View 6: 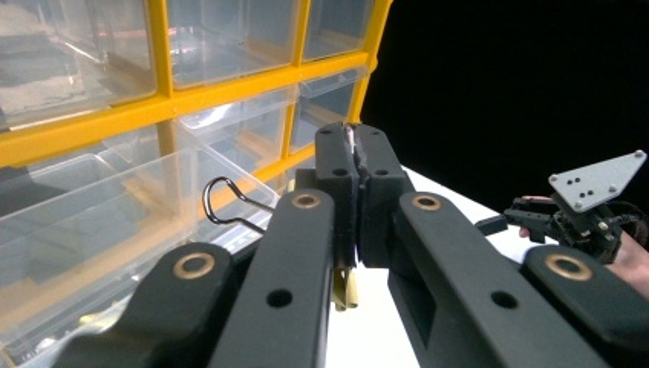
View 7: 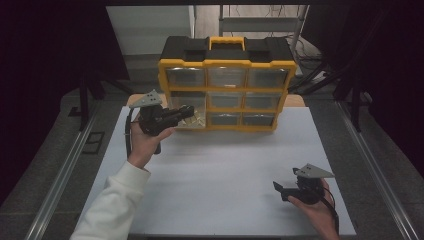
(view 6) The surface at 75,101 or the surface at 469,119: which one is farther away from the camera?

surface at 469,119

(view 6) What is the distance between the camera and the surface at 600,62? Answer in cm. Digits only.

81.1

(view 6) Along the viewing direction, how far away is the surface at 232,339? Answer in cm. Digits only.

4.7

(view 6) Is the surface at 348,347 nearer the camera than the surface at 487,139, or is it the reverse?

surface at 348,347

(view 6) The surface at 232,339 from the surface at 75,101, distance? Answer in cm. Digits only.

17.0

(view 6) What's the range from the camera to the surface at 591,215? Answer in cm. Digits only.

33.4

